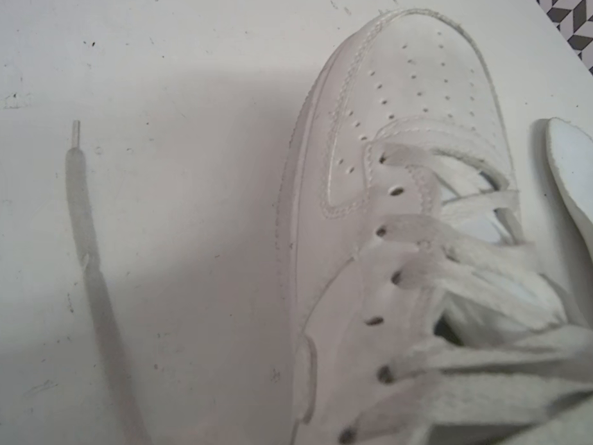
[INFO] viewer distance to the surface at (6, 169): 0.201 metres
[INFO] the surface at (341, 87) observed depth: 0.161 metres
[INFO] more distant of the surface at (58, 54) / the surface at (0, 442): The surface at (58, 54)
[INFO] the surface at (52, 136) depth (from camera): 0.218 metres
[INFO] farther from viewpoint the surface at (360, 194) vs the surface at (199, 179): The surface at (199, 179)
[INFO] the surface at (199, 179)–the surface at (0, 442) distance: 0.145 metres
